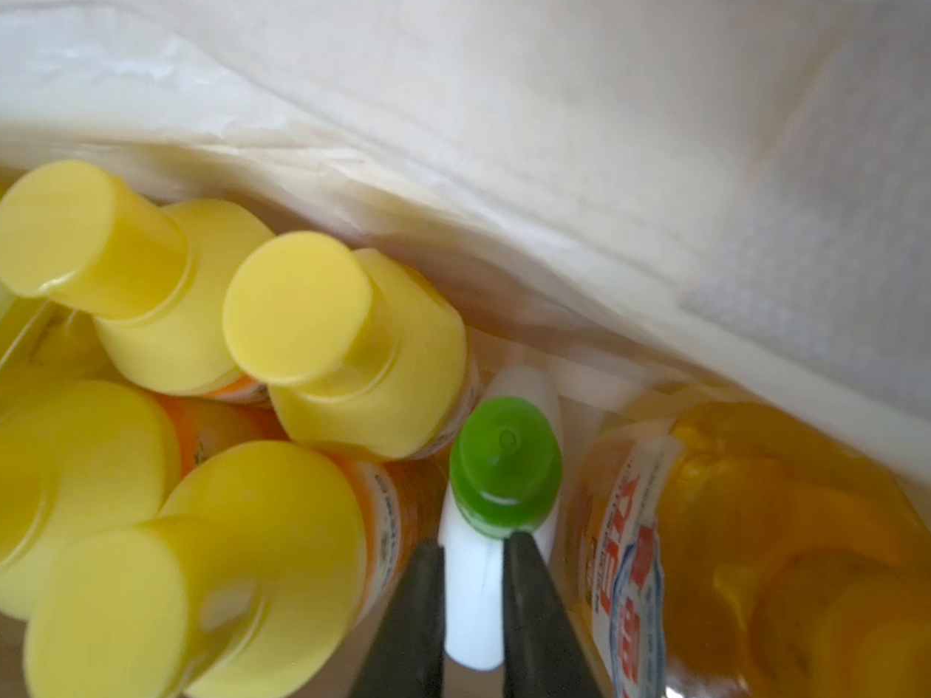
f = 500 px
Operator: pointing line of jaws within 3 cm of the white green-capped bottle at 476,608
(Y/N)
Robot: N
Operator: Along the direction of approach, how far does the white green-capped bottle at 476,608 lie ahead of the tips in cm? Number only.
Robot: 2.1
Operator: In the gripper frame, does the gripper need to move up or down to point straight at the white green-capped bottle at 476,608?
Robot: down
